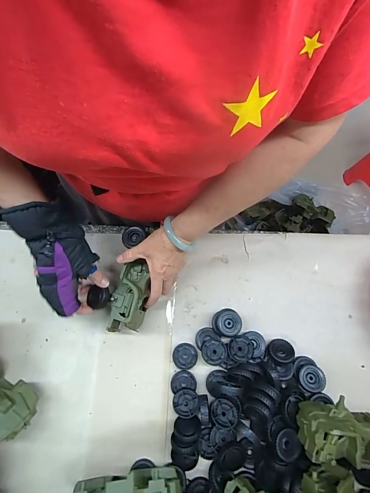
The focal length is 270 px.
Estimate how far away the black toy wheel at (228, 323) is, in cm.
47.8
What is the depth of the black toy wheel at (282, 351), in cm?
47.3
